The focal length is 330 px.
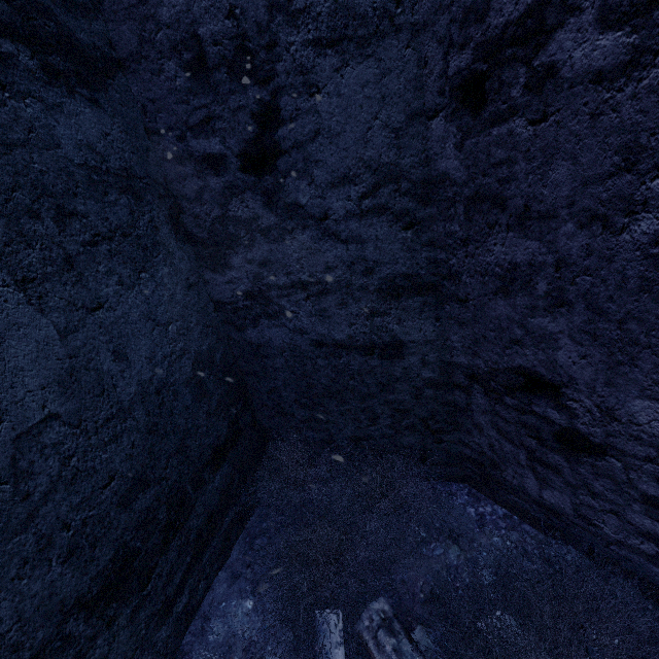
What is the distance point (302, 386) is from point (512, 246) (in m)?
1.97

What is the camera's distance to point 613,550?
1962 mm

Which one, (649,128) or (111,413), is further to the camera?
(111,413)

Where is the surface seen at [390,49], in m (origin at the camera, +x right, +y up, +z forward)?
(0.33, 1.52, 1.79)

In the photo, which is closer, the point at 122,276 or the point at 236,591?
the point at 122,276

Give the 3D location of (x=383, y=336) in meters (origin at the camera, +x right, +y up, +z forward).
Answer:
(0.41, -0.05, 2.52)

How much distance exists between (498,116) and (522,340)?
1168 mm

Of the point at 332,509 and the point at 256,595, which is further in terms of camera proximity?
the point at 332,509

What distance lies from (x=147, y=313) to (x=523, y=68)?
8.02 ft

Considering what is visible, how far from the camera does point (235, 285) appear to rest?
2727 mm

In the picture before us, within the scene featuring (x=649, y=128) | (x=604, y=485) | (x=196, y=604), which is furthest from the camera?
(x=196, y=604)

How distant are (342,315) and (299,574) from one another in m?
1.84

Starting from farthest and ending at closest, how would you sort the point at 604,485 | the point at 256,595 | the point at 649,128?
the point at 256,595, the point at 604,485, the point at 649,128

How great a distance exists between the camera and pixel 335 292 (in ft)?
8.17

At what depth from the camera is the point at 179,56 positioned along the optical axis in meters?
2.11

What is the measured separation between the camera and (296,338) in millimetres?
2771

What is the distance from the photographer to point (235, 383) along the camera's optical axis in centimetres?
302

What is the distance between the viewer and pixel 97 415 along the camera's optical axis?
1.85 meters

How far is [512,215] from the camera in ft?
5.53

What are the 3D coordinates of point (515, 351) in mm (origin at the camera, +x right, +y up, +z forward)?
(1110, -132, 1969)

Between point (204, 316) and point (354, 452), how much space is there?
6.06 feet

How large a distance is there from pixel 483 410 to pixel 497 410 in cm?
12

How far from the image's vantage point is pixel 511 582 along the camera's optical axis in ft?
6.40
